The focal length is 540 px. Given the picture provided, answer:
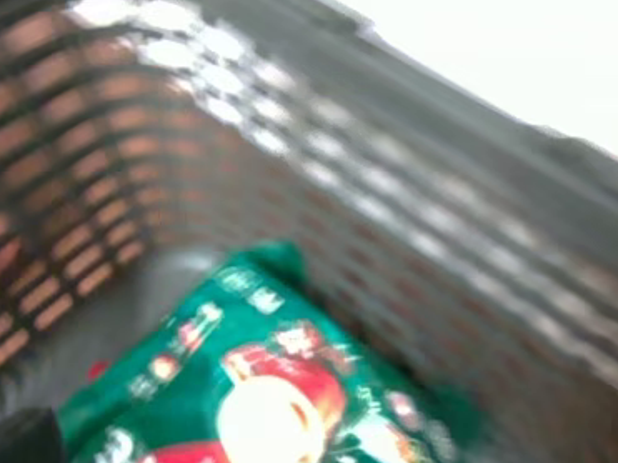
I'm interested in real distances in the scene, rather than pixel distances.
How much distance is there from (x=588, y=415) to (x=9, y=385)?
37.3 cm

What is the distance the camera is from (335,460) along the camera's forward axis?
11.52 inches

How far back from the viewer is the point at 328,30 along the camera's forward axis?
25.3 cm

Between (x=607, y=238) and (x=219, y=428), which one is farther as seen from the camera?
(x=219, y=428)

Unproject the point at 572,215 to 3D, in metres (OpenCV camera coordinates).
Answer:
(0.117, -0.007, 0.230)

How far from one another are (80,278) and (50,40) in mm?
170

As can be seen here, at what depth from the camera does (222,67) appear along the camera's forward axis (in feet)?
0.953

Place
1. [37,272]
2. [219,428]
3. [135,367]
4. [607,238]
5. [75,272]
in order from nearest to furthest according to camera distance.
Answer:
[607,238] < [219,428] < [135,367] < [37,272] < [75,272]

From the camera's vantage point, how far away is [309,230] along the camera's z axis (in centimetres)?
35.5

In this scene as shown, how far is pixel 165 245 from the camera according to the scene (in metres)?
0.442

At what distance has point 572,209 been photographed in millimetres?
228

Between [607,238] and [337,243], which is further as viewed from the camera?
[337,243]

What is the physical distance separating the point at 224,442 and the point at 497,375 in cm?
16.5

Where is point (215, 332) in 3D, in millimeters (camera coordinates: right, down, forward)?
(-56, 61, 334)

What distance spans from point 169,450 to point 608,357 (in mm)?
230

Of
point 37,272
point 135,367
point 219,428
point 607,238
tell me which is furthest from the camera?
point 37,272

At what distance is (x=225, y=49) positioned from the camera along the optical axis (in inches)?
10.94

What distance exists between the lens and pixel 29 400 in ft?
1.282

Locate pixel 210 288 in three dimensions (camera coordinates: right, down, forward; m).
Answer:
(-0.061, 0.037, 0.352)

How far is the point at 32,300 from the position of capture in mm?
377

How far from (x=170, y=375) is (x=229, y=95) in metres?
0.162

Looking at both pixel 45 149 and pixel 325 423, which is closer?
pixel 325 423

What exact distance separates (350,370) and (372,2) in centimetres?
24.1
